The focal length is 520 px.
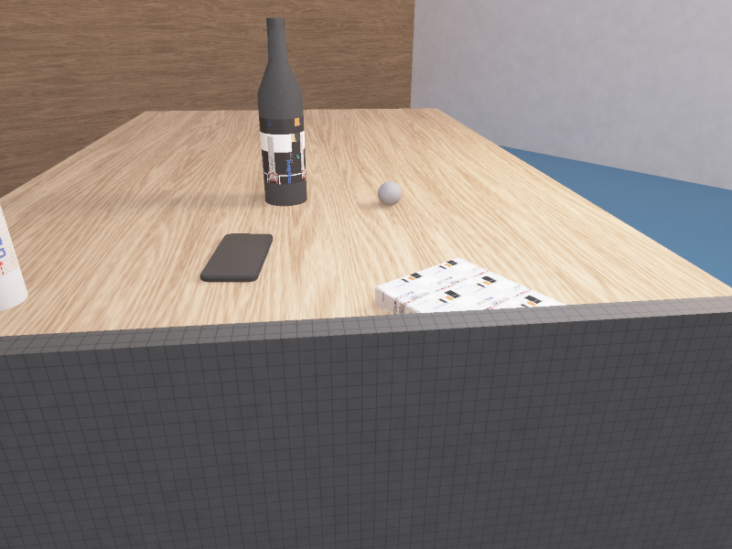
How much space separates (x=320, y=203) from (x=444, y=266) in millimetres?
364

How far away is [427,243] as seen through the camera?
0.777 meters

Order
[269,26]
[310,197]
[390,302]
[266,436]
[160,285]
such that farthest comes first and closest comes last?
[310,197], [269,26], [160,285], [390,302], [266,436]

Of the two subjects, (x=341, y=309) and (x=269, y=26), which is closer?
(x=341, y=309)

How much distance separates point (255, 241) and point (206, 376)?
0.476 meters

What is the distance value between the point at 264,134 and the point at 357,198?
0.203m

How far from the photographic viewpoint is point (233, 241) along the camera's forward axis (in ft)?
2.491

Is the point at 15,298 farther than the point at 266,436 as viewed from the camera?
Yes

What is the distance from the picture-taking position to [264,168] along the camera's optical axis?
917 mm

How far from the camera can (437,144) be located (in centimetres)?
141.8

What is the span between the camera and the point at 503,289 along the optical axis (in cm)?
59.7

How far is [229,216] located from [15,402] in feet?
2.007

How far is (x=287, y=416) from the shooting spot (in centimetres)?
32.1

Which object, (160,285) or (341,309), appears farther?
(160,285)

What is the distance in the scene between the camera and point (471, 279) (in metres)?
0.620

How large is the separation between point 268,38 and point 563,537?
0.789 metres

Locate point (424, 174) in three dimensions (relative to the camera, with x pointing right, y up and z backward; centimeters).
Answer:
(12.6, 21.7, -113.4)

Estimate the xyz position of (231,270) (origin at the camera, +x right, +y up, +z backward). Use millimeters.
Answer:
(-172, 5, -670)

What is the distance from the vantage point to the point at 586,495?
386 mm

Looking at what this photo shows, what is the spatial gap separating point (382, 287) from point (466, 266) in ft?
0.400

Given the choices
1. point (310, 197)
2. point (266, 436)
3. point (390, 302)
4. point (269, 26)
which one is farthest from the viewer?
point (310, 197)

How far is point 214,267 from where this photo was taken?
67.7 centimetres

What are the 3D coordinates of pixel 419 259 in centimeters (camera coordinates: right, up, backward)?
(7.4, 2.1, -72.6)
